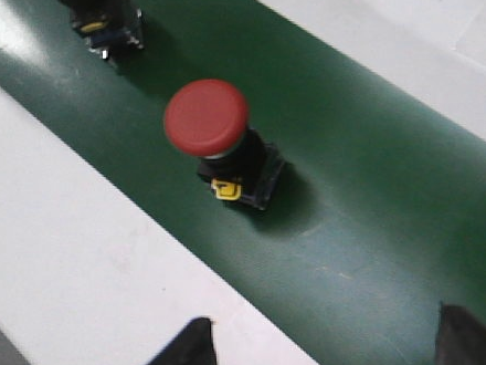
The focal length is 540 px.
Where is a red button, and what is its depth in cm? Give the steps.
Position in the image: (208, 112)
Edge pixels: (165, 118), (246, 118)
Apparent span = 246 - 165 = 81 px
True span ≈ 3.6 cm
Depth = focal length · true span / apparent span = 540 · 3.6 / 81 = 24.0 cm
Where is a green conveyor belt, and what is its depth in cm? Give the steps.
Position in the image: (397, 215)
Edge pixels: (258, 306), (396, 87)
Apparent span = √((396 - 258)² + (306 - 87)²) = 259 px
True span ≈ 14.3 cm
Depth = focal length · true span / apparent span = 540 · 14.3 / 259 = 29.8 cm
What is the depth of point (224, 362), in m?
0.348
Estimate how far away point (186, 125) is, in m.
0.238
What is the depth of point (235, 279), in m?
0.289
